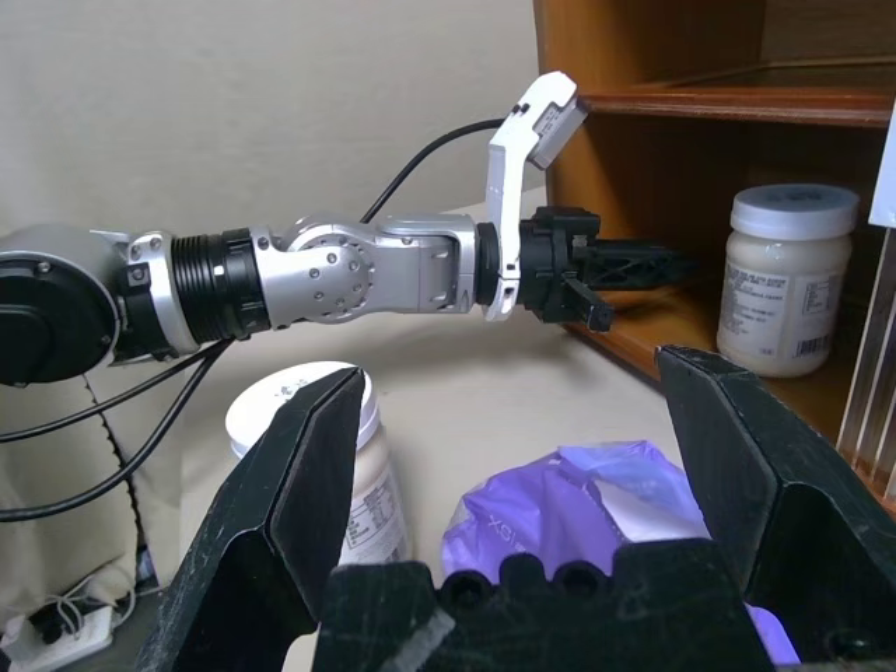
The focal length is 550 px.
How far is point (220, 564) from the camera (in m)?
0.063
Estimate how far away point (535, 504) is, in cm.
17.8
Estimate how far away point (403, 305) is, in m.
0.288
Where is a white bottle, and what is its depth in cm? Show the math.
Location: (788, 248)
Edge pixels: (769, 376), (798, 185)
Size in pixels = sqrt((798 - 769)**2 + (376 - 185)**2) = 193 px
Real size ~ 9.4 cm
Depth = focal length * real size / size in pixels = 550 * 9.4 / 193 = 26.8 cm
